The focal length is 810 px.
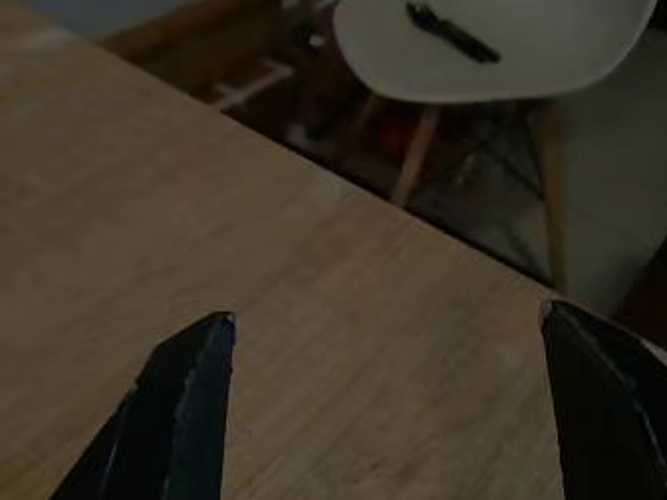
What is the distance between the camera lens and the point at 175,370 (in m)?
0.089

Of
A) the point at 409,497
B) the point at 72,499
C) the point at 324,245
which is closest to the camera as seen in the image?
the point at 72,499

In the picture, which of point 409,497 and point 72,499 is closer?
point 72,499

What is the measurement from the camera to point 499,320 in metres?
0.296

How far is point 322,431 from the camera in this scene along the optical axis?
9.87 inches

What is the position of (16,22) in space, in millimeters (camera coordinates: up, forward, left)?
(118, 415, 164)

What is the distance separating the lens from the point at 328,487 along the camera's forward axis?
23.7cm

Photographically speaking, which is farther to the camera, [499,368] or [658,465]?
[499,368]

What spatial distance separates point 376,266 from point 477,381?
62 millimetres

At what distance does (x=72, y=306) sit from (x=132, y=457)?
0.691ft

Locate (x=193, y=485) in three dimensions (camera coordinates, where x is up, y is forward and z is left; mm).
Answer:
(-24, 82, 14)

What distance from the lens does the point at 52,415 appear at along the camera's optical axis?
24.3 cm

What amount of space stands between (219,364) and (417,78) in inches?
34.94

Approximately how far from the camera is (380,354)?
10.92 inches

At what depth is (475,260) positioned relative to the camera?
0.319 meters

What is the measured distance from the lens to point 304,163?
1.155 ft

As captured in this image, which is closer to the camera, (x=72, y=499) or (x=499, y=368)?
(x=72, y=499)

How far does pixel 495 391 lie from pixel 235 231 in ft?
0.379

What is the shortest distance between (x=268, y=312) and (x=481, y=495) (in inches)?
3.72

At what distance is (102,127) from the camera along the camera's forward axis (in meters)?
0.355

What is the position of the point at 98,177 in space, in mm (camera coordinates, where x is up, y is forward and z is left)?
(30, 329, 96)

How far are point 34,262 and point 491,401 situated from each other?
16.6 cm

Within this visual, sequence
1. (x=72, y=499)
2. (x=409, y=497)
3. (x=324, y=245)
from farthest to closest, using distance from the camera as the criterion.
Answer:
(x=324, y=245)
(x=409, y=497)
(x=72, y=499)
